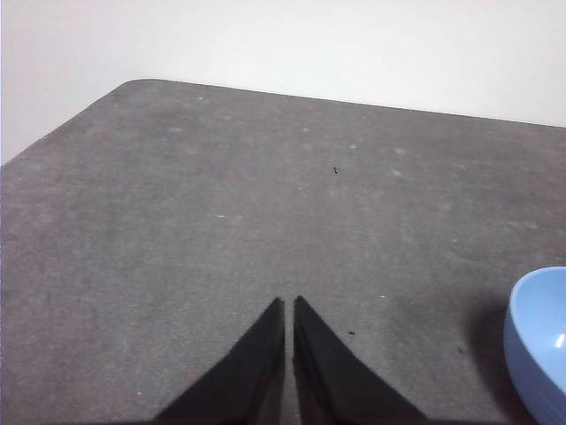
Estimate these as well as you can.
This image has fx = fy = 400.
Seen from the camera, the bowl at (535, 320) lies at a depth of 0.259 m.
The planar move that aligns the end effector with the bowl is 0.157 m right and 0.085 m down.
